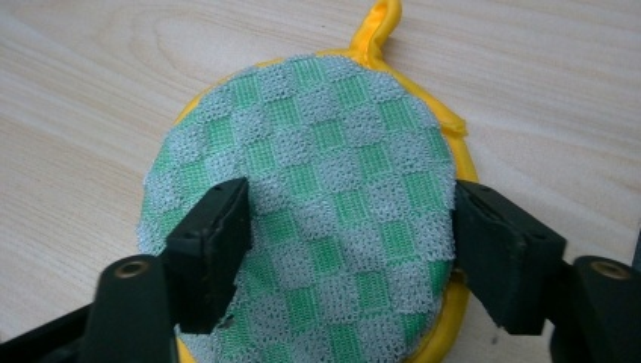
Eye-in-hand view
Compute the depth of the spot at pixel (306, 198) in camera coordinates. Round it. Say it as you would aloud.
Ten centimetres.

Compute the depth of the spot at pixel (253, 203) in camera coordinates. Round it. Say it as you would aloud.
Ten centimetres.

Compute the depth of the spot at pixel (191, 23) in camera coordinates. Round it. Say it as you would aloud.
Sixteen centimetres.

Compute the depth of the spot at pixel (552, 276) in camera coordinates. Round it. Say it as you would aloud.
Six centimetres.

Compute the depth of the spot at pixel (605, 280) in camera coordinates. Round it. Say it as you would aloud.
Six centimetres.

